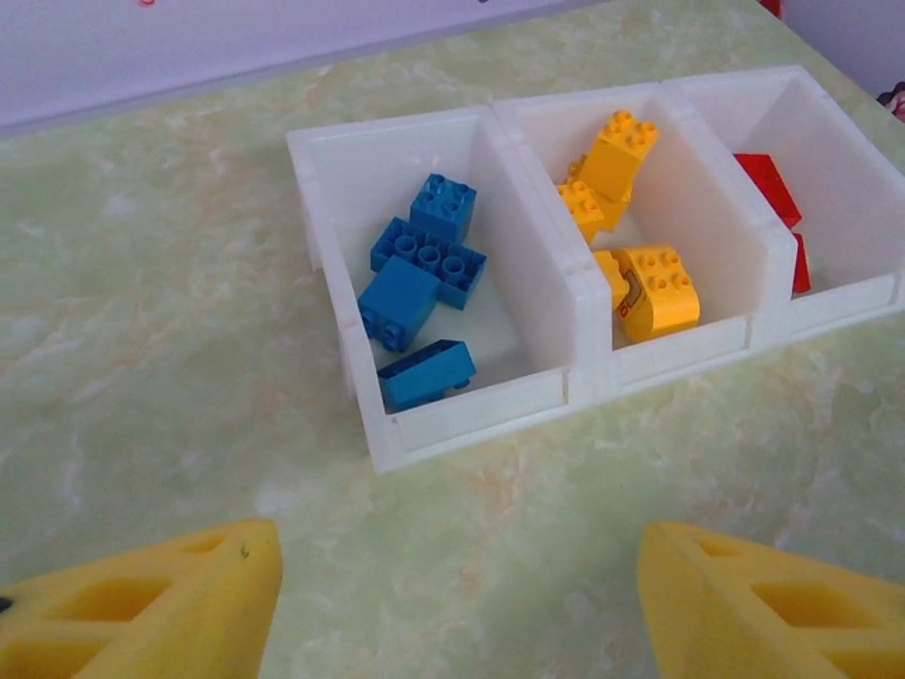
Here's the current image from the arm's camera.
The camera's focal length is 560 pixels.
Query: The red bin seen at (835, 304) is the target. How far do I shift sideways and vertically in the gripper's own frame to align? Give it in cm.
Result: The sideways and vertical offset from the gripper's axis to the red bin seen at (835, 304) is 23.0 centimetres right and 7.5 centimetres down.
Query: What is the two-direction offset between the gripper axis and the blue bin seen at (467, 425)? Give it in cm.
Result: The gripper should go 0.3 centimetres right and 10.0 centimetres down.
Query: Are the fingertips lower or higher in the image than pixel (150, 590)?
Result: In the image, the fingertips appear higher than pixel (150, 590).
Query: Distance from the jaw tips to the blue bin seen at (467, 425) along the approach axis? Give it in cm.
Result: Roughly 15.3 centimetres ahead of the tips.
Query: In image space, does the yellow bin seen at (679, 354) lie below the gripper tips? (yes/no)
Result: No.
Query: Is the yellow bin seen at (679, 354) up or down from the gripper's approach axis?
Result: It's down in the gripper's frame.
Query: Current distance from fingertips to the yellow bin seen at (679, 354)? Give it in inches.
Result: About 9.8 inches straight-line.
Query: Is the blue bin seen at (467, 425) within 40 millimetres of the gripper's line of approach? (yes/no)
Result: No.
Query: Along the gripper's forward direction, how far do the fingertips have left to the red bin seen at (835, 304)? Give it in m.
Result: 0.243 metres more.
